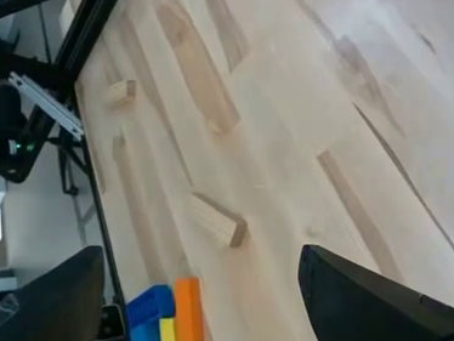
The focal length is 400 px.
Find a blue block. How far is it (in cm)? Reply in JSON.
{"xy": [153, 306], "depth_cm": 42.4}
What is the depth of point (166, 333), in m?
0.413
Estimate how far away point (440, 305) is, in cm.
7.1
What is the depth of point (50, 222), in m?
3.174
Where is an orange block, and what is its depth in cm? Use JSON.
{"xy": [188, 285], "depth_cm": 39.6}
